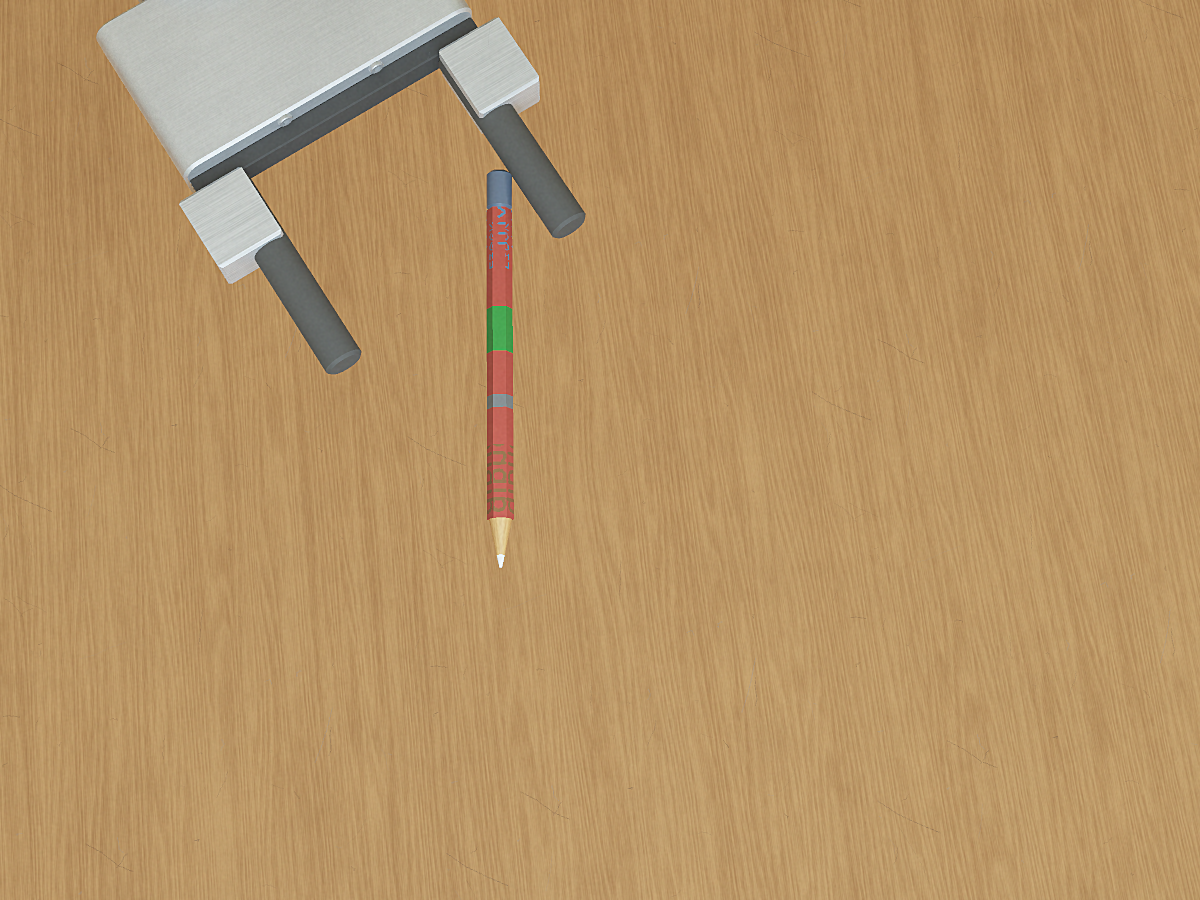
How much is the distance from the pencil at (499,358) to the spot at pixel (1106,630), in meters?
1.11
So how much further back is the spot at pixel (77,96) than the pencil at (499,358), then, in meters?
1.12
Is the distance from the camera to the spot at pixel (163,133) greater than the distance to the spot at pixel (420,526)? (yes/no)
no
